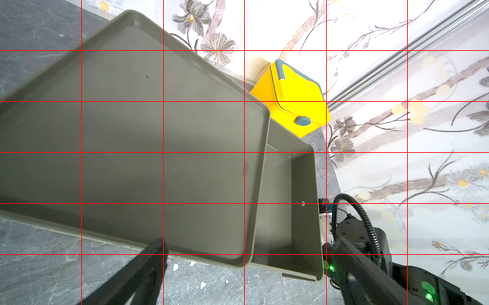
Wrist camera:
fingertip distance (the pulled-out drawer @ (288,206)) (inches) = 8.5
